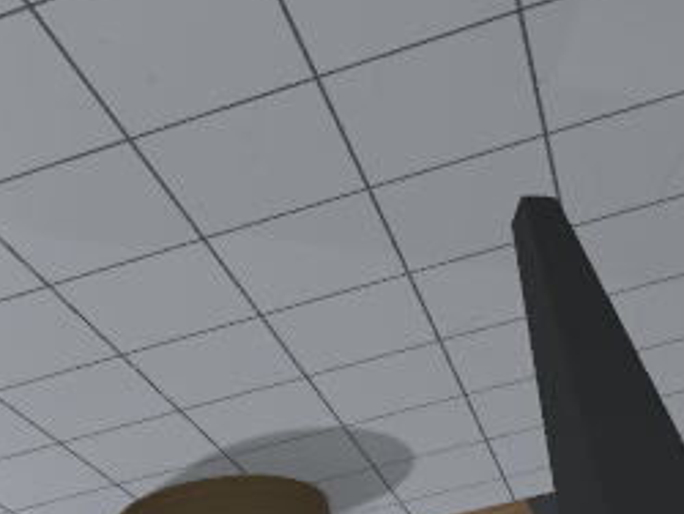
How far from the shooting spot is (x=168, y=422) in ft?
0.83

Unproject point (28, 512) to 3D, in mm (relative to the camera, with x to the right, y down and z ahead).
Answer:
(-88, 72, 286)

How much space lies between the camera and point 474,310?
22.9 centimetres

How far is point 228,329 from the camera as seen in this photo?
0.718 ft

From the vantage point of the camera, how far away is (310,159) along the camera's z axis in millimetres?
175

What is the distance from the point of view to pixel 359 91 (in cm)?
16.2

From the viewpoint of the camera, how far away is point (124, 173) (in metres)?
0.17

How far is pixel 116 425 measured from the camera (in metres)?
0.25

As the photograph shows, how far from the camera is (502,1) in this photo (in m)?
0.15

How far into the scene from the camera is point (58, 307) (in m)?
0.20
